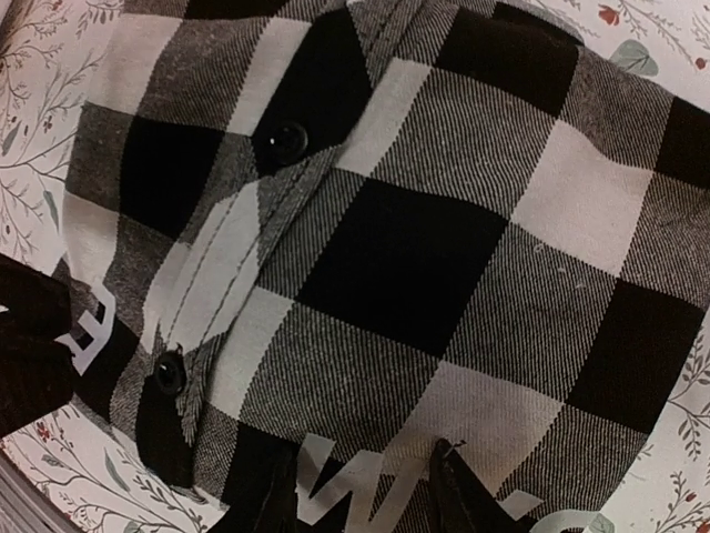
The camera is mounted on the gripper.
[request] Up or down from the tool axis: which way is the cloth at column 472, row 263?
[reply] up
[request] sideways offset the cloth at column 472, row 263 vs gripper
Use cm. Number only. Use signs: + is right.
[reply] 2.7
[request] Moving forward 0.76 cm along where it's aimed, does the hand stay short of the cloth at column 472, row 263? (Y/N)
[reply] Y
